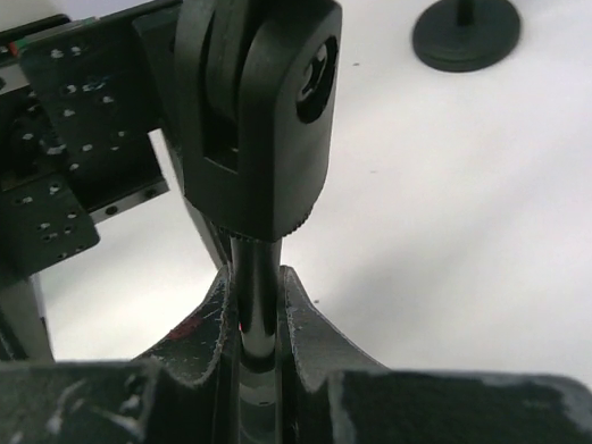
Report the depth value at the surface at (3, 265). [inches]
6.9 inches.
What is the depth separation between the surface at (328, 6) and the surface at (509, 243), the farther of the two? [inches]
12.1 inches.
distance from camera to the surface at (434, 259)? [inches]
15.4 inches.
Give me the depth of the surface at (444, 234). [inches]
15.8 inches.
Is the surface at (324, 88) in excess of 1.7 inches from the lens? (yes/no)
Yes.
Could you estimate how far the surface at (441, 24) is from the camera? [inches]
19.8 inches.
